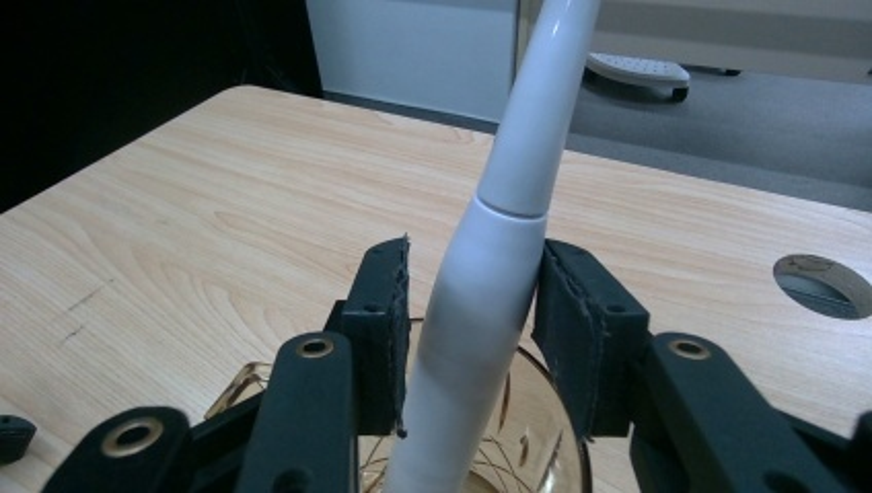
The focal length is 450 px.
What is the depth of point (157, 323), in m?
0.262
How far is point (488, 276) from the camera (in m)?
0.089
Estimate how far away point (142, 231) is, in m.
0.325
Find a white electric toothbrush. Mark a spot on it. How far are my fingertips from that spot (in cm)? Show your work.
Where the fingertips would meet: at (470, 272), depth: about 11.2 cm
White electric toothbrush: at (486, 280), depth: about 8.9 cm
Ahead = object depth - fingertip depth = 8.9 - 11.2 = -2.3 cm
Right of the fingertips: about 0.1 cm
Down from the fingertips: about 0.0 cm
Straight-line distance = sqrt(ahead^2 + right^2 + down^2) = sqrt((-2.3)^2 + 0.1^2 + 0.0^2) = 2.3 cm
